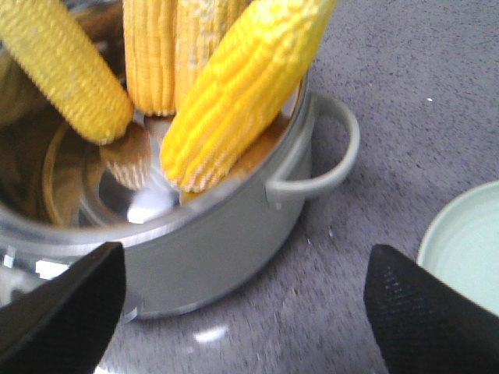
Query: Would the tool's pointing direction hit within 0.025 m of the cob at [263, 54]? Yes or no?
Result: No.
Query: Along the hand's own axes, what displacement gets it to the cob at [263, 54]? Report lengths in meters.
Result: Move 0.007 m right, 0.060 m up and 0.074 m forward.
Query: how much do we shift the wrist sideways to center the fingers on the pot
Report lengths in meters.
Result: That's 0.029 m left.
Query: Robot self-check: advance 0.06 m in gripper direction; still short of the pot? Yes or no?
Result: Yes.
